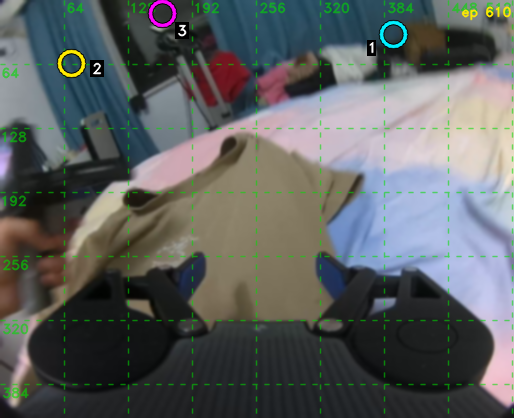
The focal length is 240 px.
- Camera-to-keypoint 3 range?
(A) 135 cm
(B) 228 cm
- A
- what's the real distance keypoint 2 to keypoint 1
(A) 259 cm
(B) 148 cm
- A
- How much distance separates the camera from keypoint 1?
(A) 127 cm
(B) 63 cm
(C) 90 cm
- A
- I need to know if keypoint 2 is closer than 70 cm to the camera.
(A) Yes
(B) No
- B
